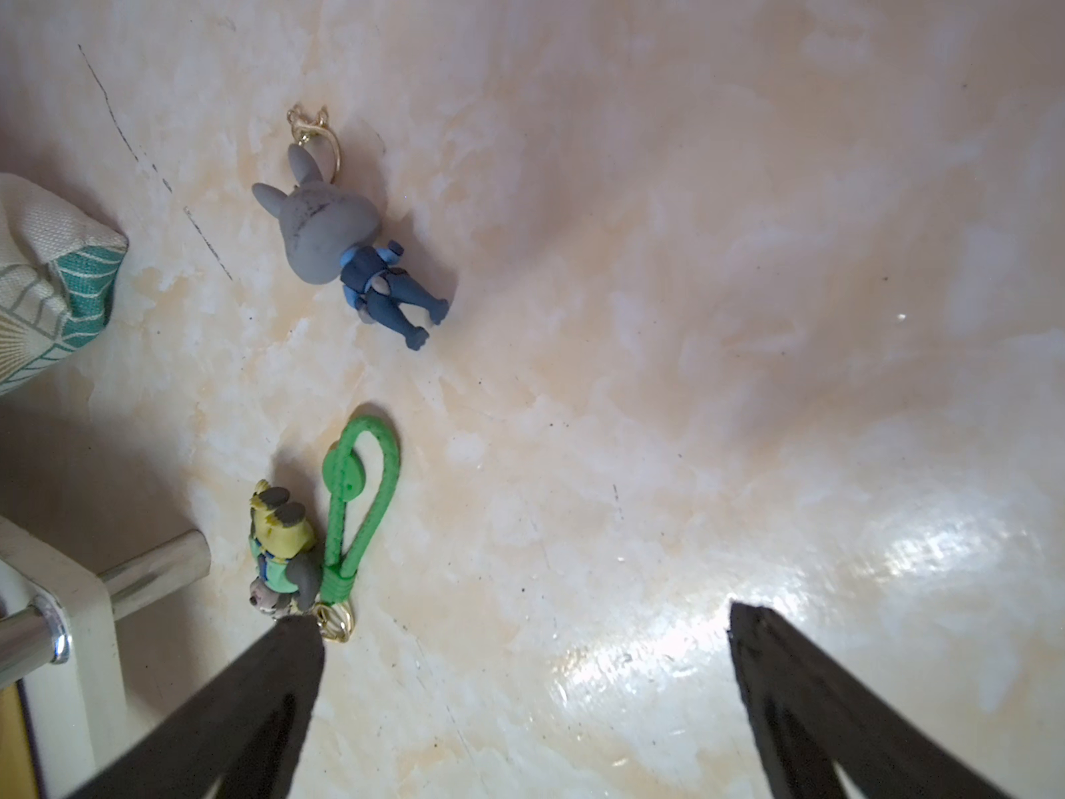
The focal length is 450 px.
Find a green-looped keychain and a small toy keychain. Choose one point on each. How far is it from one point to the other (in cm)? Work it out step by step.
Green-looped keychain: at (343, 470), depth ≈ 19.6 cm
Small toy keychain: at (329, 220), depth ≈ 14.7 cm
Gap across the image ≈ 8.6 cm
Depth gap = 19.6 − 14.7 = 4.9 cm
Total distance = √(gap across the image² + depth gap²) = √(8.6² + 4.9²) = 9.9 cm
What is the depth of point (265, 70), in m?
0.182
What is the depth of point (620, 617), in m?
0.158
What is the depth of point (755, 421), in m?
0.129
